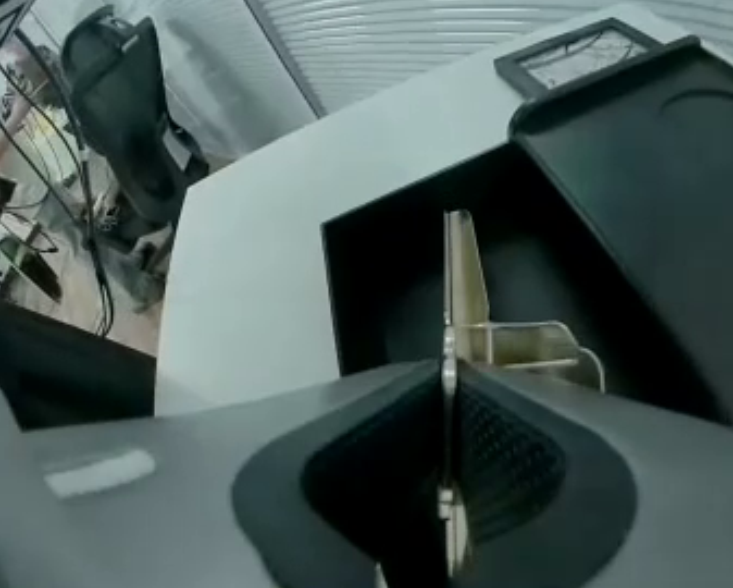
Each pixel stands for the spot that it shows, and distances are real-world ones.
I'd like to know the distance between pixel (175, 70) and pixel (292, 160).
Roughly 67.4 inches.
Along the optical axis, what's the offset from pixel (292, 160) to pixel (205, 31)?
My estimate is 20.6 inches.
distance from pixel (562, 64) to pixel (205, 31)?
Best guess: 48.4 inches.
Say which is nearer to the lens: pixel (562, 64) or pixel (175, 70).
Pixel (562, 64), it seems.
Given 100 inches, is pixel (192, 68) nearer the camera than that?
Yes.
